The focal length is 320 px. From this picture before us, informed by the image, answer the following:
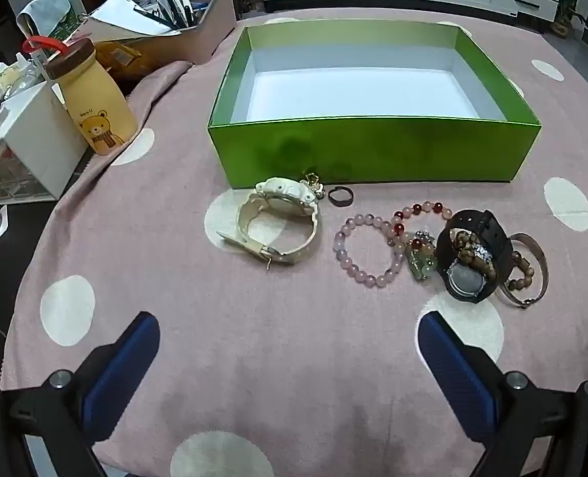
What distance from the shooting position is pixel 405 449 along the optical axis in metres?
0.159

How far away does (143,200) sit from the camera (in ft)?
0.928

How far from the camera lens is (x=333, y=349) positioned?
20.0 centimetres

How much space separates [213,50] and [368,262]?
1.355 feet

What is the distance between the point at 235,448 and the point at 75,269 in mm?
217

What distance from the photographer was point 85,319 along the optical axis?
0.223 m

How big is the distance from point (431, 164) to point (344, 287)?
0.126 meters

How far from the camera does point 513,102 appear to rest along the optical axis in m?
0.222

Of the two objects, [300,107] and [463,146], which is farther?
[300,107]

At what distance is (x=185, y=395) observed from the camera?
0.190 meters

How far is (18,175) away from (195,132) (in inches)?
9.29

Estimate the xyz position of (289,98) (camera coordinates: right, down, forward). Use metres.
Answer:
(-0.005, -0.160, 0.336)

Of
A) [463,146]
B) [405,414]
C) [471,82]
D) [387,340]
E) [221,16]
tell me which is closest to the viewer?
[405,414]

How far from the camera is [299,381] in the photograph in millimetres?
191

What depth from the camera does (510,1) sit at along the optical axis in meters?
1.198

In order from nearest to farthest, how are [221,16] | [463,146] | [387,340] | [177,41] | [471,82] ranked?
1. [387,340]
2. [463,146]
3. [471,82]
4. [177,41]
5. [221,16]

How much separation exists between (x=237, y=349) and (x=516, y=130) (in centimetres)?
27.2

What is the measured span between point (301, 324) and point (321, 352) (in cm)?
2.5

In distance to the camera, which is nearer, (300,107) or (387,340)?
(387,340)

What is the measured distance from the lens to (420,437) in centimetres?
16.2

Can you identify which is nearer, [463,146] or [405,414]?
[405,414]

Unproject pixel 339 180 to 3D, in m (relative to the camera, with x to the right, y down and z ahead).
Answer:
(0.039, -0.049, 0.264)

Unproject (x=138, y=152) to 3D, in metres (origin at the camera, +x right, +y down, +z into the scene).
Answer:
(-0.179, -0.097, 0.321)
